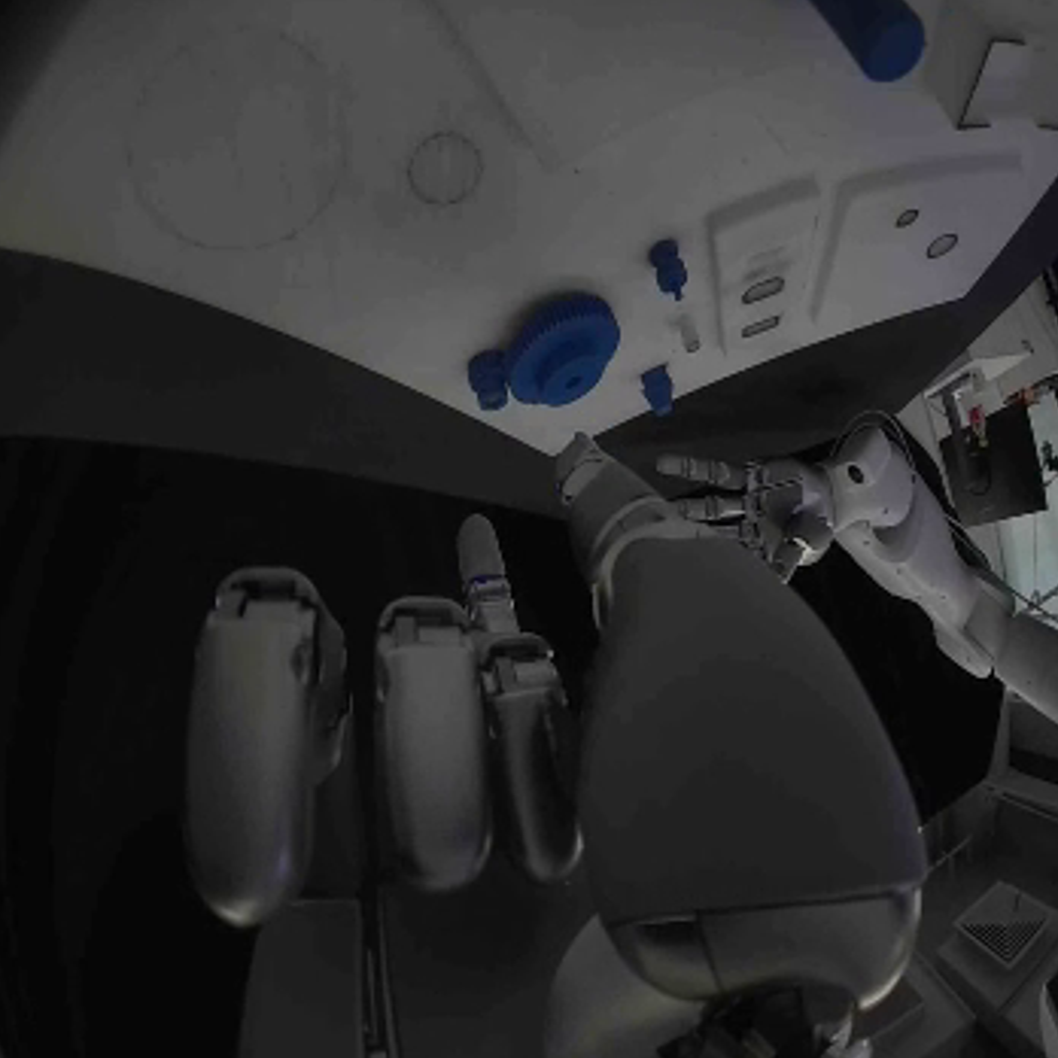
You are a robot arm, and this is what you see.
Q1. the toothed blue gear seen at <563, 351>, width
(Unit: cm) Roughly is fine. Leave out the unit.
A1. 6

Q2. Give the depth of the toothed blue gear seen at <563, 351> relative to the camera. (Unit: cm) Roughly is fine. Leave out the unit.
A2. 19

